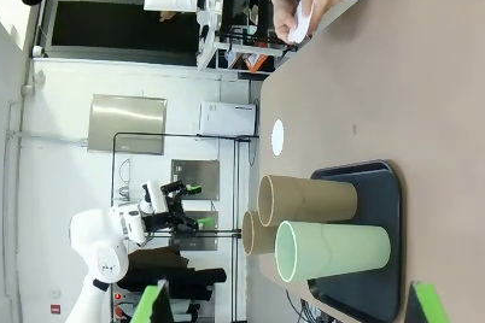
For the tray seen at [368, 297] to end up at the tan cup seen at [285, 198], does it shift right or left? Answer: Left
Looking at the small white round disc, would the tan cup seen at [285, 198] have to come closer to the camera or go farther from it to end up there? Answer: Farther
In the frame, which way do you look from the tan cup seen at [285, 198] to find the small white round disc: down or up? Answer: Up
If you start at the tan cup seen at [285, 198] and move toward the mint cup seen at [313, 250] in the picture, do you go down or up? Answer: Down
What is the depth of the small white round disc relative to the mint cup seen at [313, 250], as seen from the camera: closer or farther? Answer: Farther
Work out the camera-relative left/right, up/down and forward/back move that takes the small white round disc seen at [278, 134] to the spot where the tray seen at [368, 297] is. [mm] Answer: Right: 136 mm, down: 310 mm, back: 476 mm
